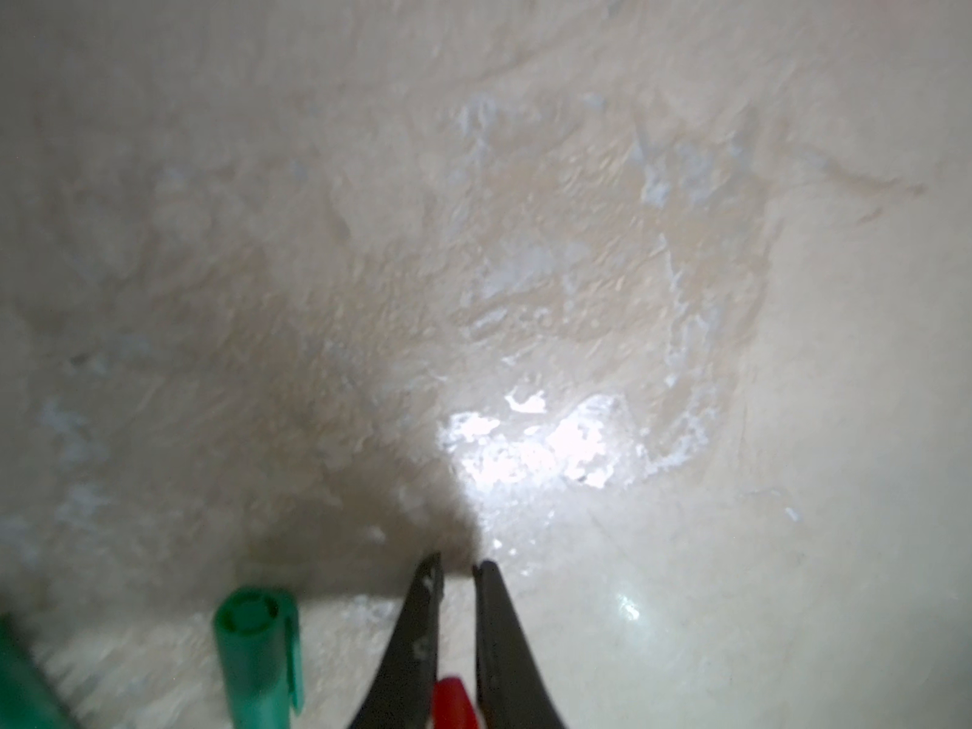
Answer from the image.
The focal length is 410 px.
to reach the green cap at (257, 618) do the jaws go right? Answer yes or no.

No.

